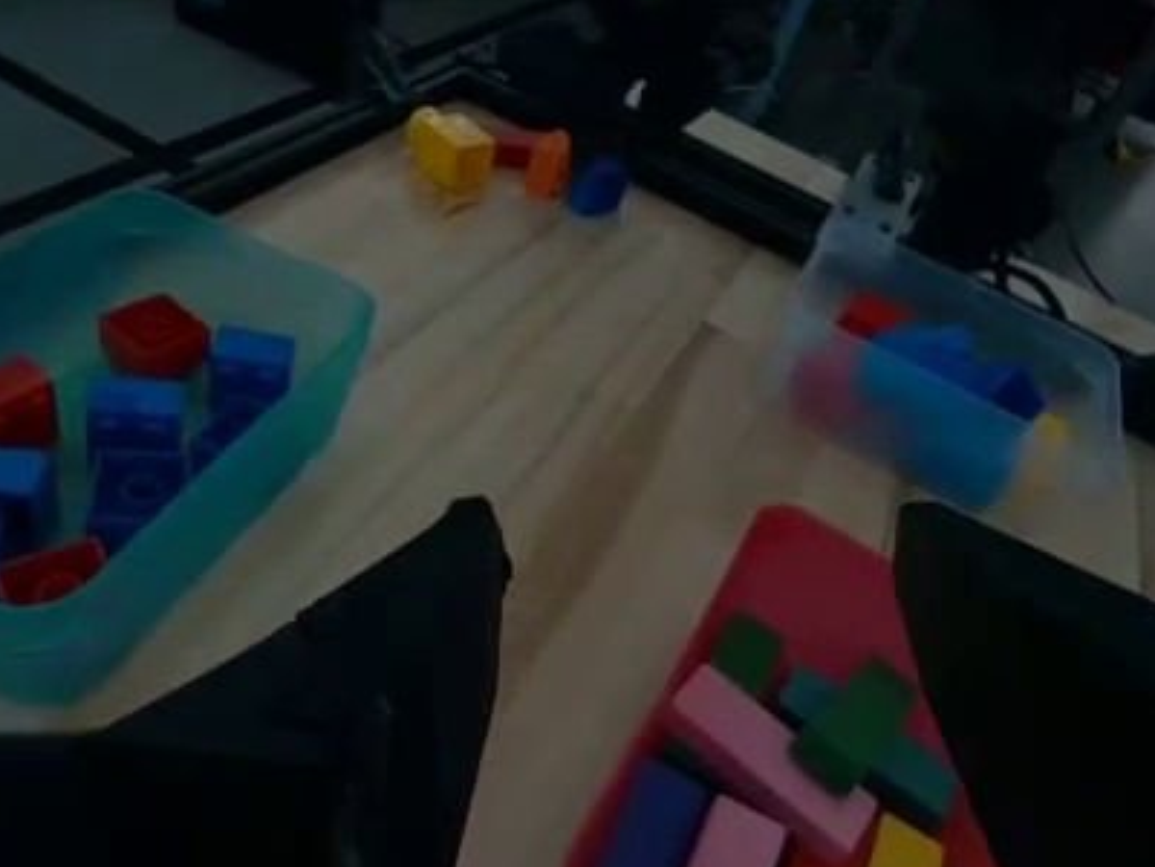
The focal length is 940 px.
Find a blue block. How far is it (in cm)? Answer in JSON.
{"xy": [665, 807], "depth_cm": 30.6}
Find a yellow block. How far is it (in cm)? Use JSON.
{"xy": [911, 856], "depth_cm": 32.1}
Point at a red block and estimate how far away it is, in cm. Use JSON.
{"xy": [151, 336], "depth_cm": 38.7}
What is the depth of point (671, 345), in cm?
53.6
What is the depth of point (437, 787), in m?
0.08
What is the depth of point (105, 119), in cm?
201.2
